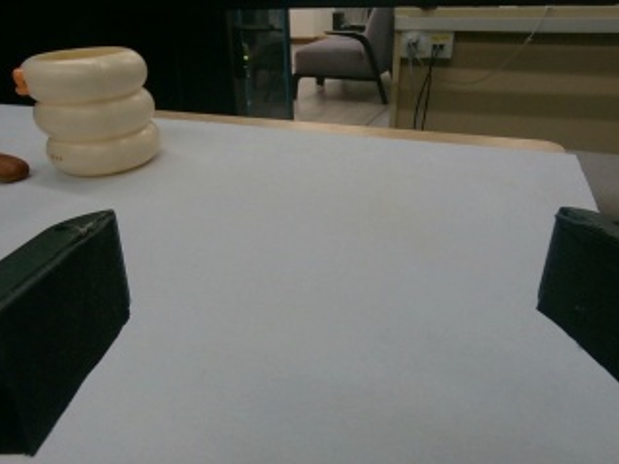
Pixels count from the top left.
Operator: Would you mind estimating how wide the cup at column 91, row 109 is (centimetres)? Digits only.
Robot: 10.0
